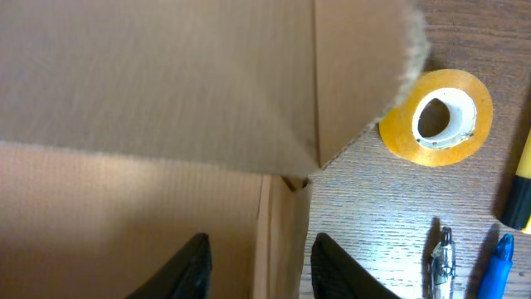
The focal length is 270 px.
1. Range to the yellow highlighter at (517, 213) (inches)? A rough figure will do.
7 in
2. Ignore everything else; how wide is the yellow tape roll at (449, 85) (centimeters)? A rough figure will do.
6 cm
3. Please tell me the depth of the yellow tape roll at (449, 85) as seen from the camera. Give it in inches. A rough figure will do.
6 in
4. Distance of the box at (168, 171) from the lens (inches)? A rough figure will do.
6 in
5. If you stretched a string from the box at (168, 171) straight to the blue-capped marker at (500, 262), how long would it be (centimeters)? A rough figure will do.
22 cm
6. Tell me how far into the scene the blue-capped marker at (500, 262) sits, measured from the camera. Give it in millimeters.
176 mm
